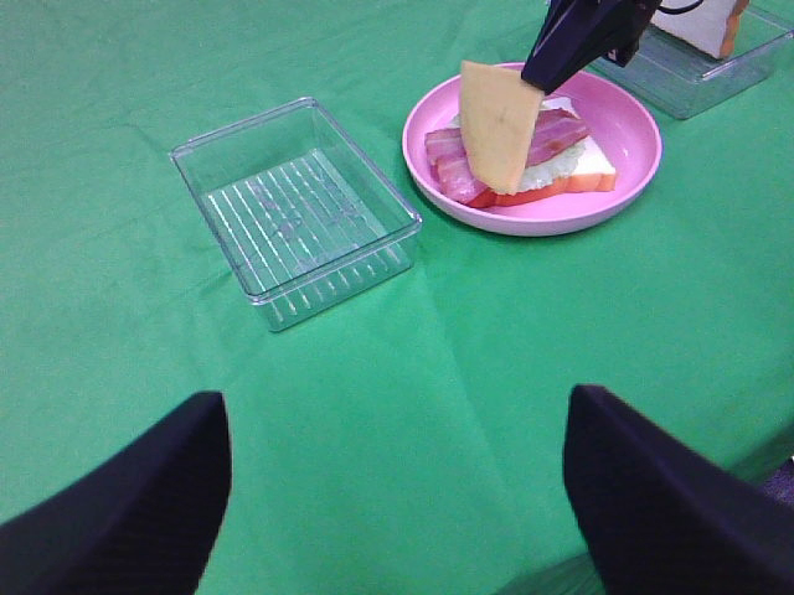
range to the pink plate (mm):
526
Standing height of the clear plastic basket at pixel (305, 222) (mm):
50
